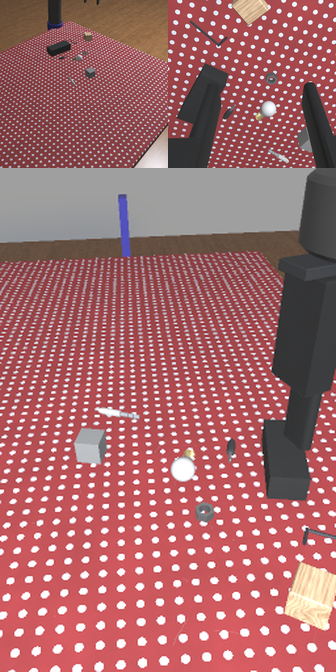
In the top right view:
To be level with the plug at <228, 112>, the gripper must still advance 192 millimetres.
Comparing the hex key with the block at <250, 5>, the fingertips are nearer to the block.
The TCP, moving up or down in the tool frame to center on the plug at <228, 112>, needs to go 211 millimetres down.
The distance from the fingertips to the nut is 246 millimetres.
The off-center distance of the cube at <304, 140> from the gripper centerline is 86 millimetres to the right.
